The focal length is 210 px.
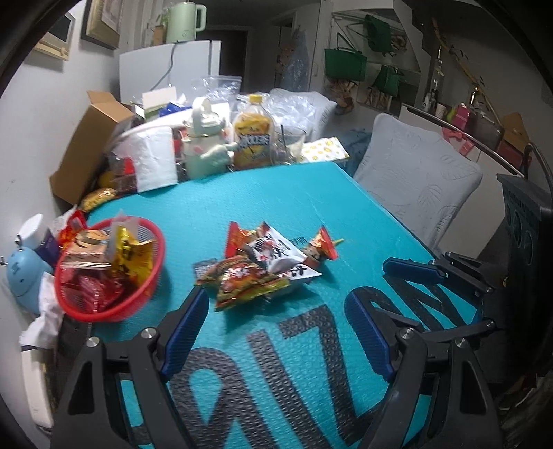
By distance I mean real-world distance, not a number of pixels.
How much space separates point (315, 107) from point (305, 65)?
155.3cm

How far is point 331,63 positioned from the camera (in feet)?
4.728

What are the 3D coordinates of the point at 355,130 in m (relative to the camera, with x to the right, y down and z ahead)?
(0.772, -0.996, 1.761)

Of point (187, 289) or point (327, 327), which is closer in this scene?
point (327, 327)

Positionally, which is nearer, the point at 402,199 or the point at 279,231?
the point at 279,231

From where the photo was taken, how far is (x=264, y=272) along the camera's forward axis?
225mm

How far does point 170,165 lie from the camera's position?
1.252ft

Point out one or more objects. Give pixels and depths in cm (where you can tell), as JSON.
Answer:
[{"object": "tipped cardboard box", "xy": [82, 155]}, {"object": "paper towel roll", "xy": [155, 159], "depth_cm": 35.8}, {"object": "red mesh basket", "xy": [103, 312]}, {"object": "orange juice bottle", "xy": [252, 141], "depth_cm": 45.1}, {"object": "blue gadget", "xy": [20, 276]}, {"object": "teal mat", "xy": [276, 207], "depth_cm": 39.8}]

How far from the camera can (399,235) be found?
1.224 ft

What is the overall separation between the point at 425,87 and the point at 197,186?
206.3 cm

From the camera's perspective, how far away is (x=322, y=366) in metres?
0.197

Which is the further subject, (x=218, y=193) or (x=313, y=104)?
(x=313, y=104)

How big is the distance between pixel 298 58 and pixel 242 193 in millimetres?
2156

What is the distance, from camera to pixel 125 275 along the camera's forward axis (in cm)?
21.4

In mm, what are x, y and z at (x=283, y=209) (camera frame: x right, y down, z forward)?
(15, -45, 395)

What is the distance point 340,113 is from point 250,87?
80.27 inches

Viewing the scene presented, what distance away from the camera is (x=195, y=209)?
0.367m

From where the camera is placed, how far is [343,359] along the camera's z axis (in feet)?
0.668
